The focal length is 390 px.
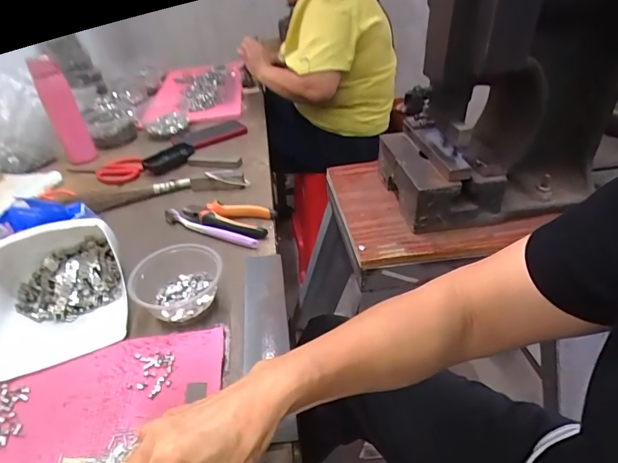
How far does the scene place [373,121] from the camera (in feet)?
3.920

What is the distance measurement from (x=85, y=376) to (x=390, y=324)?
0.309 metres

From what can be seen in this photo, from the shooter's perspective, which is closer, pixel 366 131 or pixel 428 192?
pixel 428 192

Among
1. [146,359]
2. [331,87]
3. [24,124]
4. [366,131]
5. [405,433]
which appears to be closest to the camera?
[146,359]

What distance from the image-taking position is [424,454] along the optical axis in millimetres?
520

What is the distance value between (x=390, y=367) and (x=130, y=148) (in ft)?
2.666

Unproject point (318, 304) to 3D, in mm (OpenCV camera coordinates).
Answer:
(22, 187, 995)

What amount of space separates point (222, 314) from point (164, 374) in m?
0.099

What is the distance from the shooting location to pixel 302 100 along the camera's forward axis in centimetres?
110.7

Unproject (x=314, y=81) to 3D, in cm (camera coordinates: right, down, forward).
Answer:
(1.4, -41.0, 106.6)

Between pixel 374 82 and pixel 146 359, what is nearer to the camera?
pixel 146 359

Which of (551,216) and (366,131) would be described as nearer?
(551,216)

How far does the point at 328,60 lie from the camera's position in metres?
1.047

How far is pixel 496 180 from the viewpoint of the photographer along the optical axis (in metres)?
0.585

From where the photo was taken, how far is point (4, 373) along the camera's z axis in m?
0.380

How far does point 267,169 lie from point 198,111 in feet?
1.207

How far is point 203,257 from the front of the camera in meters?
0.477

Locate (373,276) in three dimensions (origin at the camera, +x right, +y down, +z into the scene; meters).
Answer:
(0.095, 0.067, 0.588)

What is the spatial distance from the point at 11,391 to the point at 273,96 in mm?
932

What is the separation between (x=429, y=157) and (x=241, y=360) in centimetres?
43.3

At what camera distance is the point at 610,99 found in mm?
574

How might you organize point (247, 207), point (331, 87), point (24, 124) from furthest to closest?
point (331, 87) → point (24, 124) → point (247, 207)

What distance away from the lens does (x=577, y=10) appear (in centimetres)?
49.8
